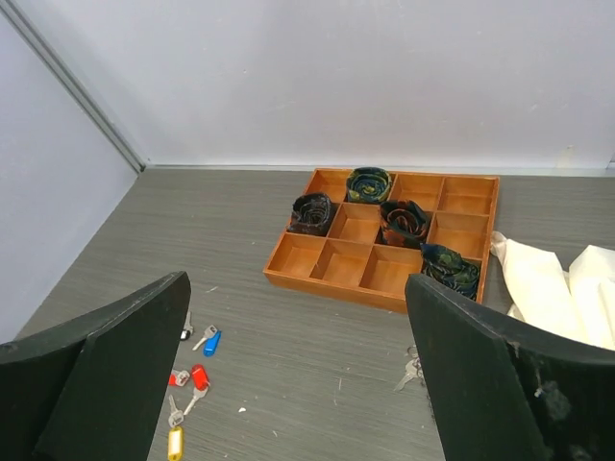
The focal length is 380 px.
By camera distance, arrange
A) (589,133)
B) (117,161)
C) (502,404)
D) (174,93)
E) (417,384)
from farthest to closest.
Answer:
(117,161), (174,93), (589,133), (417,384), (502,404)

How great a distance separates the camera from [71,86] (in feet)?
2.98

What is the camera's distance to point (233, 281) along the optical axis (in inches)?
28.46

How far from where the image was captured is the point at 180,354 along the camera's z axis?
2.157 ft

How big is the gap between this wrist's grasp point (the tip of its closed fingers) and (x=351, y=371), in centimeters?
44.7

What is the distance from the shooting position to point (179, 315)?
0.14 m

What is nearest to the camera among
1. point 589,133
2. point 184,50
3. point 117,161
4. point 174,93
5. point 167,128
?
point 589,133

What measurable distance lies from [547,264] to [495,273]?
0.08 metres

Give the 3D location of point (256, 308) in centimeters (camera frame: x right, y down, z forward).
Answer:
(-8.2, 13.1, 66.9)

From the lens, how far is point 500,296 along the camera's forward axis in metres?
0.55

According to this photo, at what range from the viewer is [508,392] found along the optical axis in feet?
0.25

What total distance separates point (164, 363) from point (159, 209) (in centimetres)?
87.8

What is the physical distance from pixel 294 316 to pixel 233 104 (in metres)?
0.48

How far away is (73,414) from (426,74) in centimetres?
67.5

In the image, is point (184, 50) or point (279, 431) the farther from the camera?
point (184, 50)

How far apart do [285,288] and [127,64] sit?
0.61 metres

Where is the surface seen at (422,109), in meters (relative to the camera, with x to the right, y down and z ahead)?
(0.216, -0.225, 0.676)

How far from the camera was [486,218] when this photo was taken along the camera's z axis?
1.930 feet

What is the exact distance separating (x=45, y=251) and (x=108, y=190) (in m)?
0.23

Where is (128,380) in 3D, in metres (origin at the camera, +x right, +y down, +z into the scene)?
(-0.046, 0.038, 0.098)

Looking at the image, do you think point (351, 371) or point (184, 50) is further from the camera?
point (184, 50)

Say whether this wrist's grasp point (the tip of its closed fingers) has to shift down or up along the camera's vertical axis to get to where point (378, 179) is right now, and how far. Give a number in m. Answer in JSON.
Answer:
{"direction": "up", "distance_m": 0.121}

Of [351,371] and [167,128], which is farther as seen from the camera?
[167,128]

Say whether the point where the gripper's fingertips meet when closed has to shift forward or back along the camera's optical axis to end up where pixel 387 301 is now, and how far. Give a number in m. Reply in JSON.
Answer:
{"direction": "forward", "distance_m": 0.415}

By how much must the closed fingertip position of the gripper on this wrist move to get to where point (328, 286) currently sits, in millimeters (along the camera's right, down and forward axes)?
(43, 65, 451)

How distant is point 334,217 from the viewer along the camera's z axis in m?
0.68

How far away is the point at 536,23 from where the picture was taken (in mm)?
516
